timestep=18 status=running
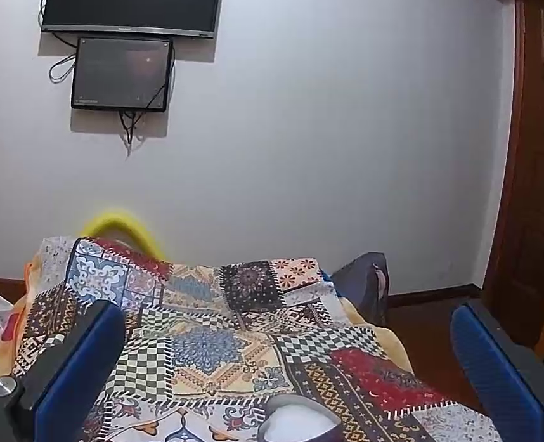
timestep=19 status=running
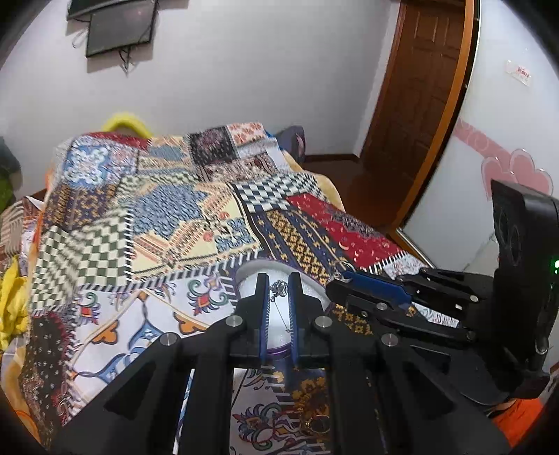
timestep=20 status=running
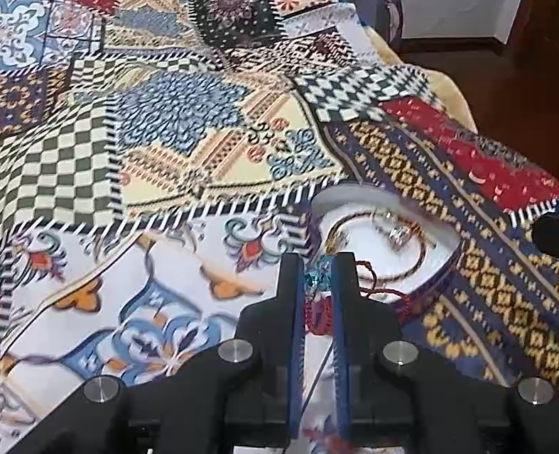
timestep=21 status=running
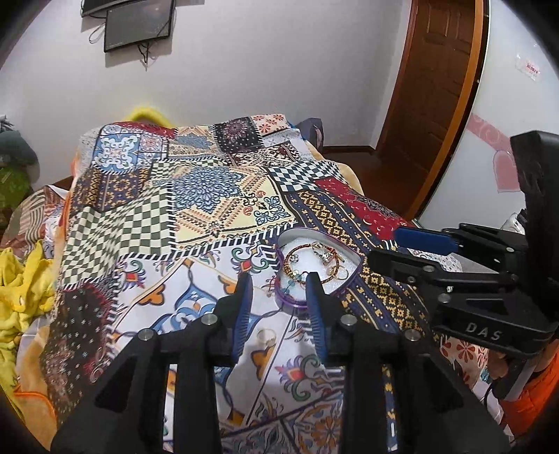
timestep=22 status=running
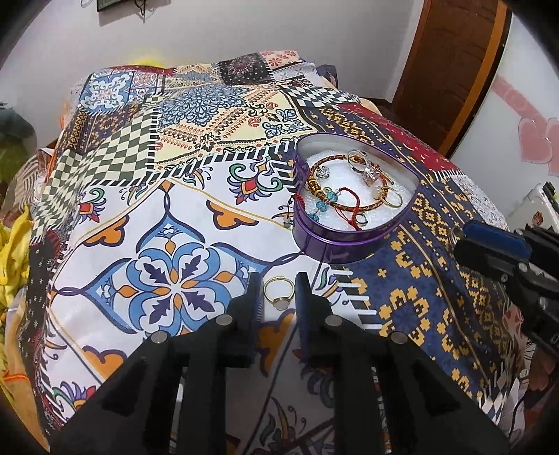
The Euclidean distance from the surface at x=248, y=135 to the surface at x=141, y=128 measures 0.14 m.
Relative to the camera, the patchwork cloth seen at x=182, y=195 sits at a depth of 0.16 m.
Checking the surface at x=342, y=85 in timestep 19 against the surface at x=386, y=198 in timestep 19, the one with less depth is the surface at x=342, y=85 in timestep 19.
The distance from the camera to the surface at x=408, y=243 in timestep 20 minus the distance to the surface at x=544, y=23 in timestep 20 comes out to -1.36 m.
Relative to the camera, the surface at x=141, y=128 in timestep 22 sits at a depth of 0.20 m.
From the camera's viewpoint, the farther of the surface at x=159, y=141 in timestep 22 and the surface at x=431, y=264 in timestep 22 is the surface at x=159, y=141 in timestep 22.
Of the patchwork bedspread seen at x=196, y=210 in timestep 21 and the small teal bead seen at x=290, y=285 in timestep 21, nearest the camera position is the small teal bead.
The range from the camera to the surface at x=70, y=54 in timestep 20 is 0.50 m.
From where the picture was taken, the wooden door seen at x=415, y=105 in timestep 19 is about 1.32 m away.
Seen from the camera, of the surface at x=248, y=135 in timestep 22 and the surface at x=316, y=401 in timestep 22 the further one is the surface at x=248, y=135 in timestep 22.
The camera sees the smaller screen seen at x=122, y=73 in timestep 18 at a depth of 1.37 m.
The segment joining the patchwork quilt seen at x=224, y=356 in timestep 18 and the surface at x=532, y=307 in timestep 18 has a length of 1.94 m.
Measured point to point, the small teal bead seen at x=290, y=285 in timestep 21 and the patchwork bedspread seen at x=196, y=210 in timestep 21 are 0.18 m apart.
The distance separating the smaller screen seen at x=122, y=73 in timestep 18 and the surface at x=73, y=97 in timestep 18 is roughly 0.22 m.
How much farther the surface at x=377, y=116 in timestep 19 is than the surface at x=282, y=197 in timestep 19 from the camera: 1.32 m.
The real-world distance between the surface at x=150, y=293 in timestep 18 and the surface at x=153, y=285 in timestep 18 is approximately 0.02 m.
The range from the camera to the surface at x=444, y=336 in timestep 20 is 0.24 m.
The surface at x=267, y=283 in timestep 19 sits 0.11 m from the camera.
